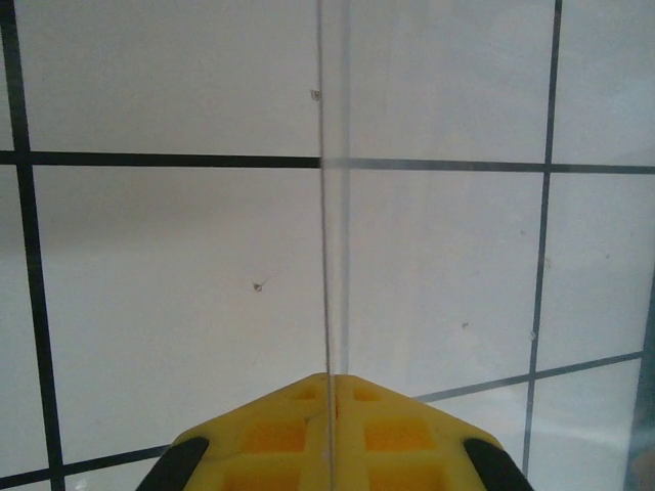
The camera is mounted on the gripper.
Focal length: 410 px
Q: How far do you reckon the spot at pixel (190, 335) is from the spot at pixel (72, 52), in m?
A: Roughly 0.094 m
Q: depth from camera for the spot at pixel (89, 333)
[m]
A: Roughly 0.128 m
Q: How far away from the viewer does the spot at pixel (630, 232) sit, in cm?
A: Roughly 20.4 cm
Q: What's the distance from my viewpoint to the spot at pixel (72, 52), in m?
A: Roughly 0.117 m
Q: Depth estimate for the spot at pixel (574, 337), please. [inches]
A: Roughly 7.9 in
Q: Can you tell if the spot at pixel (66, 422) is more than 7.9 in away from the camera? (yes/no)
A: No
